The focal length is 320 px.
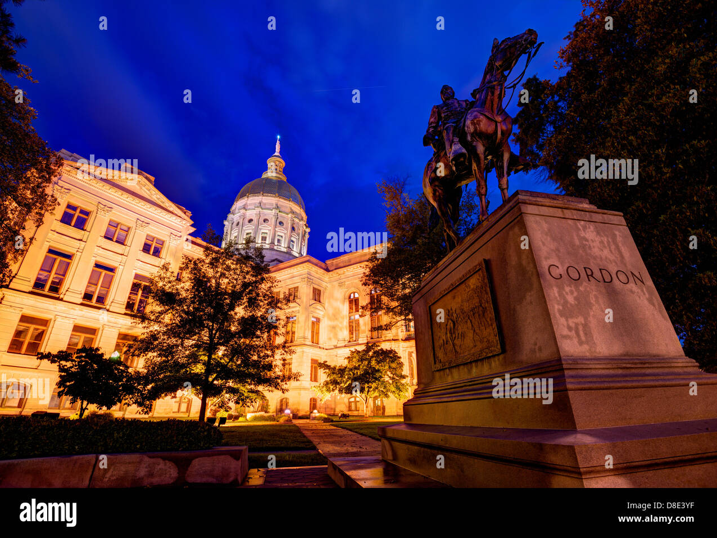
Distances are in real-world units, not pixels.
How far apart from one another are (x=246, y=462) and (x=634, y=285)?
254 inches

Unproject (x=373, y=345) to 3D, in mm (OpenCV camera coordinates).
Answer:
(1451, 7301, 30539)

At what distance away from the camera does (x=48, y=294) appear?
2420 cm

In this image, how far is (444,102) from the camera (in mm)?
6077

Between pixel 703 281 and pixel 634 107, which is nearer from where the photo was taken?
pixel 703 281

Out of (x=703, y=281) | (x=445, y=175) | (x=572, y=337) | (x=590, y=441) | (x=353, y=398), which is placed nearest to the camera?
(x=590, y=441)

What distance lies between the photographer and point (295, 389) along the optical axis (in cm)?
3686

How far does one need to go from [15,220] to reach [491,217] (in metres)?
24.7

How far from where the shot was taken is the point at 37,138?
13.5 m

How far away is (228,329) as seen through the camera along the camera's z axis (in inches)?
535

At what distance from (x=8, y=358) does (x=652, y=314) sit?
32.4 metres

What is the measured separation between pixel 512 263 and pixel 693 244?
6.39 metres

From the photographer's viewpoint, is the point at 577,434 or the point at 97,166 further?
the point at 97,166

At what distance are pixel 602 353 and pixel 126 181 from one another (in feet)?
126

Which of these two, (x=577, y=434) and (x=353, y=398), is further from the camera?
(x=353, y=398)

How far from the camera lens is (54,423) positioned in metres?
5.01

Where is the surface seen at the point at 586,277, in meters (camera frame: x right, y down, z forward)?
(2.12, 0.08, 2.99)

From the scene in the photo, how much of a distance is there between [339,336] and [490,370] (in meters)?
40.5

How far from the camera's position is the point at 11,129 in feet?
39.5

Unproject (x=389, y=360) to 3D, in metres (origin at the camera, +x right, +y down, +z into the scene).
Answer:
(2.79, 8.26, 28.84)

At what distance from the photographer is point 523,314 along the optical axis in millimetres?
3058

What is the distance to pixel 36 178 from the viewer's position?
49.2 feet

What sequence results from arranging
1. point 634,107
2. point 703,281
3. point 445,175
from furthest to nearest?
point 634,107 > point 703,281 > point 445,175
